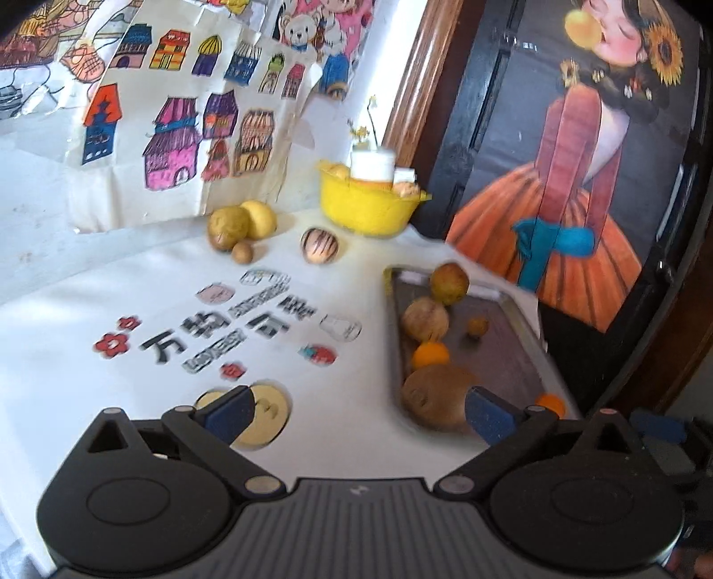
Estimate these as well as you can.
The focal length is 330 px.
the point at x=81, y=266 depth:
256 mm
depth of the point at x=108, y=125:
213 mm
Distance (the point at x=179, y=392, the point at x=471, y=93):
897 mm
